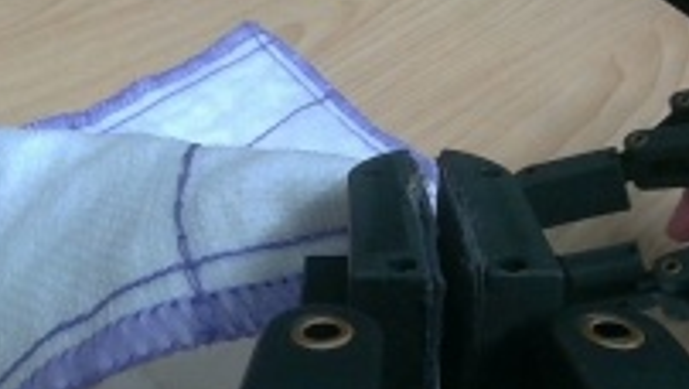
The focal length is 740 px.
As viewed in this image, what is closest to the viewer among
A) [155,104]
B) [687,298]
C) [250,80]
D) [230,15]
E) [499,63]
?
[687,298]

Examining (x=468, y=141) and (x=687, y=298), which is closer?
(x=687, y=298)

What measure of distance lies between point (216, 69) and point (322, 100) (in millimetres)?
42

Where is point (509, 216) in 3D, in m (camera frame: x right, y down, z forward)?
(0.019, 0.003, 0.086)

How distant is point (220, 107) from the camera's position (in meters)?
0.269

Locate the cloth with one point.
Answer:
(5,278)

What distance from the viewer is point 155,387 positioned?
18.1 centimetres

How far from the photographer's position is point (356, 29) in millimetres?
327

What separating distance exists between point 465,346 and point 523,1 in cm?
33.5

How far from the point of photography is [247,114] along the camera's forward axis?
10.61 inches

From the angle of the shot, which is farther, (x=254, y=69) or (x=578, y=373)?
(x=254, y=69)

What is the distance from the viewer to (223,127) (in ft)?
0.861

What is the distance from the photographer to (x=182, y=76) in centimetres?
27.5

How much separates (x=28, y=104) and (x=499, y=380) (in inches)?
8.45

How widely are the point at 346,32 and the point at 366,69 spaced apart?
25mm

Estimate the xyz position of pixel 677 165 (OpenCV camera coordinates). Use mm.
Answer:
(109, -10, 241)

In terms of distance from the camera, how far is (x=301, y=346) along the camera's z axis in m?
0.070

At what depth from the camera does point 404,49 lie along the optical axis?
326 millimetres
